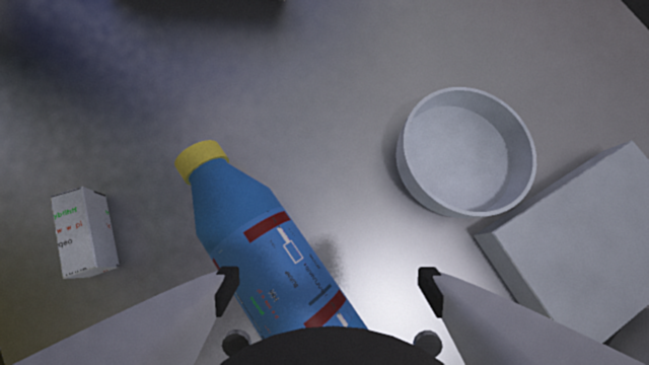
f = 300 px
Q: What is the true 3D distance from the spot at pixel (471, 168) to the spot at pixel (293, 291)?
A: Approx. 16.2 cm
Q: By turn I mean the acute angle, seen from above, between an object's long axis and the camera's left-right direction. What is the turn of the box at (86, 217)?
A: Approx. 70°
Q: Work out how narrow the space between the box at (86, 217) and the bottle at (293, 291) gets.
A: Approx. 5.6 cm
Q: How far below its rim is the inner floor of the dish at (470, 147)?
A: Approx. 2.0 cm
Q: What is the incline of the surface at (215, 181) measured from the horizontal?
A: Approx. 24°
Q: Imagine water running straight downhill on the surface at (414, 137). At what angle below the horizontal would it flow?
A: Approx. 0°
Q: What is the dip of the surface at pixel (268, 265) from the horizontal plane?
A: Approx. 2°
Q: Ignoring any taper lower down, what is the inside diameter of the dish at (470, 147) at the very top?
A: Approx. 9.1 cm
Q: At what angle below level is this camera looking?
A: Approx. 74°
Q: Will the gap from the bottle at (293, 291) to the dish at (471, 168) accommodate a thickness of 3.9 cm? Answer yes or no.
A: Yes
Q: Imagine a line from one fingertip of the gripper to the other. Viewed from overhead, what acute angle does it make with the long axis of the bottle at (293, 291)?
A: Approx. 54°
